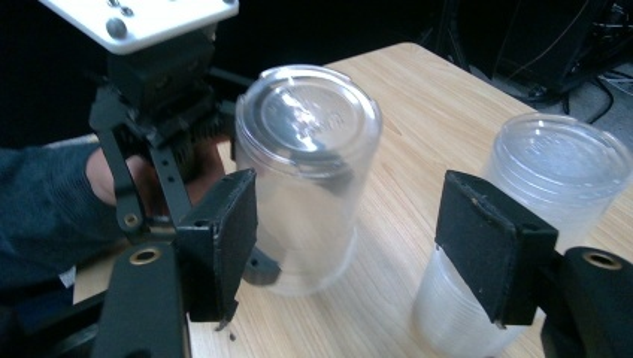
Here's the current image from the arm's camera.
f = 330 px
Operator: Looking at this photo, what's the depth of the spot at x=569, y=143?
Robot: About 13.6 cm.
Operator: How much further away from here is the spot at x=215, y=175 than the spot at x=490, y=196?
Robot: About 11.9 cm.
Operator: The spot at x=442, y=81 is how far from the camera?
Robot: About 52.7 cm.
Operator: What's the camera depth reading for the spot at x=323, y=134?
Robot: About 10.2 cm.
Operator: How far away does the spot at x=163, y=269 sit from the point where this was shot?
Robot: About 6.2 cm.
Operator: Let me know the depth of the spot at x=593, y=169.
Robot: About 12.6 cm.
